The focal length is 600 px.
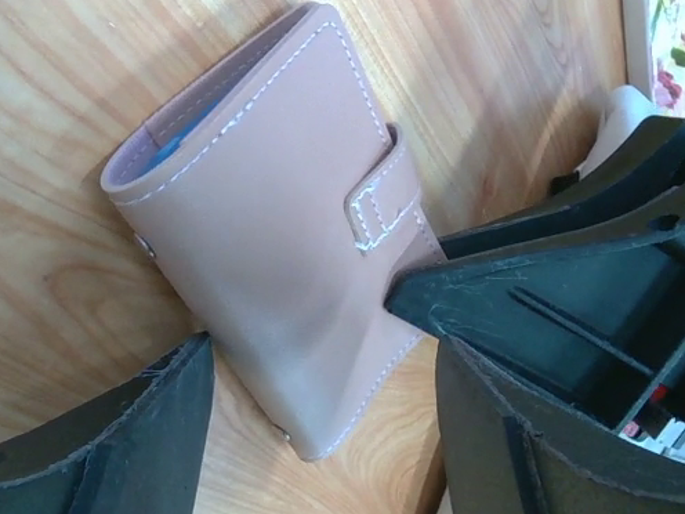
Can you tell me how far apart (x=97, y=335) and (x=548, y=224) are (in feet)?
0.47

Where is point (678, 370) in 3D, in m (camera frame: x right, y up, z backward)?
(0.102, -0.035, -0.181)

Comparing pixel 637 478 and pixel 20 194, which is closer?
pixel 637 478

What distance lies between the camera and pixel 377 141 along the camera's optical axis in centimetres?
16.0

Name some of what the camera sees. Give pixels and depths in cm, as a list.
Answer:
- tan leather wallet (285, 250): 14.4 cm

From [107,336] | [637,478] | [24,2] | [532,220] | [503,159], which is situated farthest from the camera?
[503,159]

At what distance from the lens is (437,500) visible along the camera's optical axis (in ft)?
0.89

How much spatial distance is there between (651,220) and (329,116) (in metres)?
0.10

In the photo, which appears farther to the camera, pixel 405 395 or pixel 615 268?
pixel 405 395

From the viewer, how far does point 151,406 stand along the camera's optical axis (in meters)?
0.10

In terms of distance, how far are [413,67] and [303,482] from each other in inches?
5.65

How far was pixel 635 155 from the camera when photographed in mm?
205

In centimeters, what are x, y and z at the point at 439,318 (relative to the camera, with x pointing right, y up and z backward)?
(2.9, -1.8, -17.9)

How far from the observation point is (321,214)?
15.0cm

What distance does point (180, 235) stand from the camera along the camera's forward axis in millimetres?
123

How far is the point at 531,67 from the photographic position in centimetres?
27.4

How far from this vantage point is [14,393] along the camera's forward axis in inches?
4.58

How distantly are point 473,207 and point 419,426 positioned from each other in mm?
94
